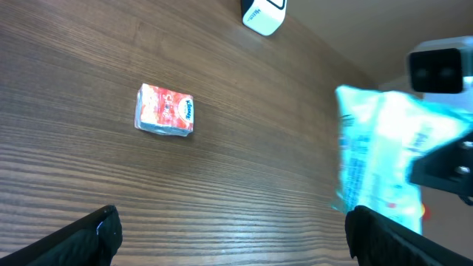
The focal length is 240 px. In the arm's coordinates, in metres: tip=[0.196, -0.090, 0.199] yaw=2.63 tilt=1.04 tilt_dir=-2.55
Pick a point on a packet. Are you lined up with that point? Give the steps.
Packet: at (165, 106)
Spot straight below the gripper: (110, 229)
Offset right in the picture ~ 0.028 m
Offset up in the picture ~ 0.148 m
Picture right, in the arm's axes = (cos(yaw), sin(yaw)) = (cos(2.63), sin(2.63)) = (-0.872, 0.490)
Picture up, in the arm's axes = (-sin(yaw), cos(yaw)) = (-0.490, -0.872)
Move = offset right * picture right + offset up * picture up = 0.028 * (-0.872, 0.490) + 0.148 * (-0.490, -0.872) = (-0.097, -0.115) m
New position = tip + move = (0.196, -0.090) + (-0.097, -0.115) = (0.099, -0.205) m
Distance to move = sqrt((-0.097)**2 + (-0.115)**2) = 0.150 m
Lined up (within 0.02 m)? 0.150 >= 0.02, so no
